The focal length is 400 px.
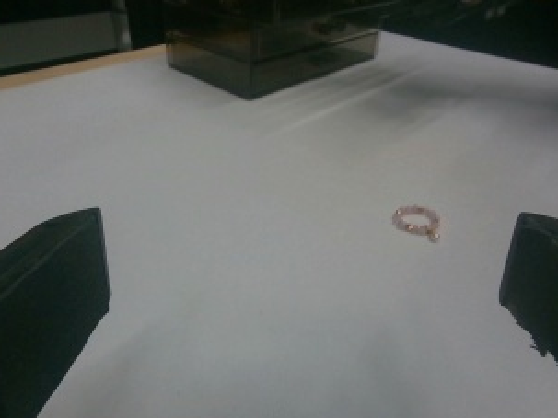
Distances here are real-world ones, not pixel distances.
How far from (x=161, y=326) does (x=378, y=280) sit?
0.11 m

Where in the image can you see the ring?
[415,218]

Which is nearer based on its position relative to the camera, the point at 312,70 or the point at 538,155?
the point at 538,155

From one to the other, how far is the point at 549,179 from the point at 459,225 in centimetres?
11.1

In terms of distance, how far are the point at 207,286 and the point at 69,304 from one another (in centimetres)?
12.5

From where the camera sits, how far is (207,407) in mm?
147

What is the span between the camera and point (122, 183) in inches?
10.27

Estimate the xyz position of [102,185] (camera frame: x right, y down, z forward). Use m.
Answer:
(-0.116, -0.016, 0.258)

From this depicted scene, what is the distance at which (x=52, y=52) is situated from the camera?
1564 mm

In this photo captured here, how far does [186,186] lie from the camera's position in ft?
0.86

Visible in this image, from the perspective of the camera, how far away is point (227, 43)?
14.69 inches

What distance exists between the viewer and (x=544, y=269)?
0.08 meters

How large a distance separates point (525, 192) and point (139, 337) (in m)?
0.27

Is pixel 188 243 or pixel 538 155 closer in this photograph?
pixel 188 243

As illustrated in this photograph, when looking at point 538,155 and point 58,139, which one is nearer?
point 58,139

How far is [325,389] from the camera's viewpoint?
15.7cm

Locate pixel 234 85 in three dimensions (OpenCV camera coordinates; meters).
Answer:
(-0.044, -0.120, 0.389)

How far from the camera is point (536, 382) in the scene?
0.17 m
